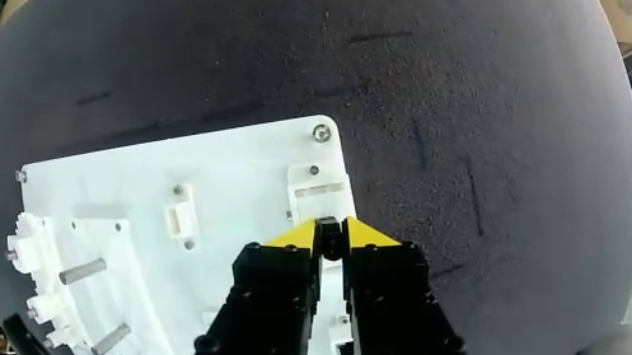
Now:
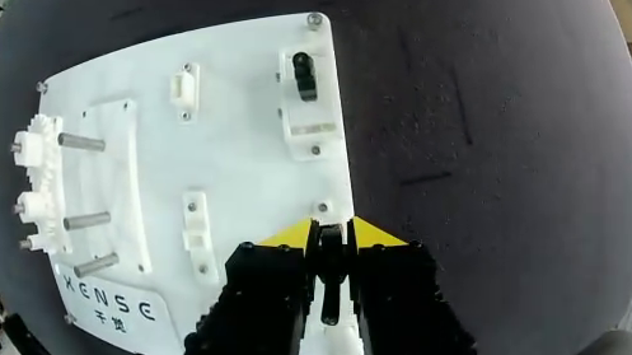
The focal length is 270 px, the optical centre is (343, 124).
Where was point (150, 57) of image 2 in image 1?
[133, 166]
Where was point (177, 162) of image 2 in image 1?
[190, 284]
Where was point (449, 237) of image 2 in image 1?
[460, 317]
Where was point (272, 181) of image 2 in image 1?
hidden
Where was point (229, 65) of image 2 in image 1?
[227, 186]
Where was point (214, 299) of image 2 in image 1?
out of view
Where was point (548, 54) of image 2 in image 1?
[559, 117]
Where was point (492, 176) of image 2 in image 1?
[501, 259]
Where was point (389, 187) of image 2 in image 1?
hidden
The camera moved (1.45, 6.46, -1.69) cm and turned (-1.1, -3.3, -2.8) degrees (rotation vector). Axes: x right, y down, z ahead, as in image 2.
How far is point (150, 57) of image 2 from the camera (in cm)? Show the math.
In image 1: (133, 166)
Lens distortion: too large to triangulate
Estimated depth ~ 15.1 cm
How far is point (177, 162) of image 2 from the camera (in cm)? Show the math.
In image 1: (190, 284)
Lens distortion: too large to triangulate
Estimated depth ~ 14.2 cm
